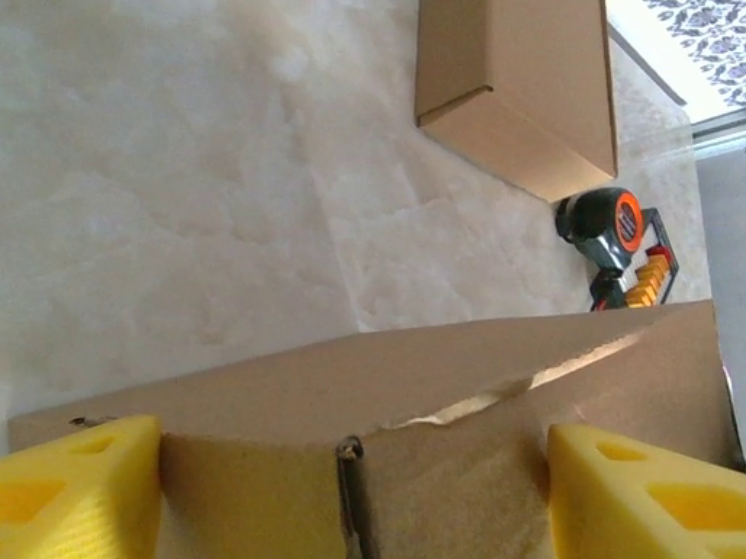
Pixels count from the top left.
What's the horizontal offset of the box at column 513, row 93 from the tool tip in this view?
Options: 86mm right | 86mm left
86mm right
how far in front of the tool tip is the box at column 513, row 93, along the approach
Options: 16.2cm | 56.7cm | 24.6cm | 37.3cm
24.6cm
